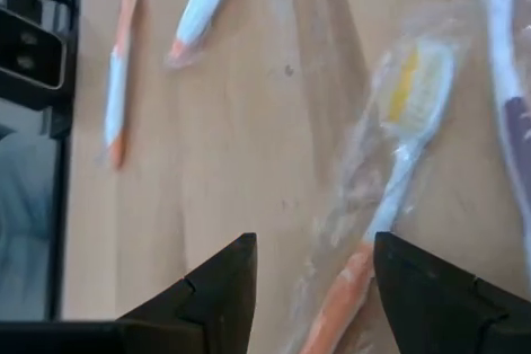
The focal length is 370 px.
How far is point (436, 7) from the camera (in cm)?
12.6
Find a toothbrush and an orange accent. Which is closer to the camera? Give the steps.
Toothbrush: pixel (111, 115), depth ≈ 20.0 cm
Orange accent: pixel (346, 295), depth ≈ 11.9 cm
Depths: 11.9 < 20.0
Closer: orange accent
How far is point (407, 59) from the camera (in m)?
0.13
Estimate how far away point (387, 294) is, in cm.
9.5
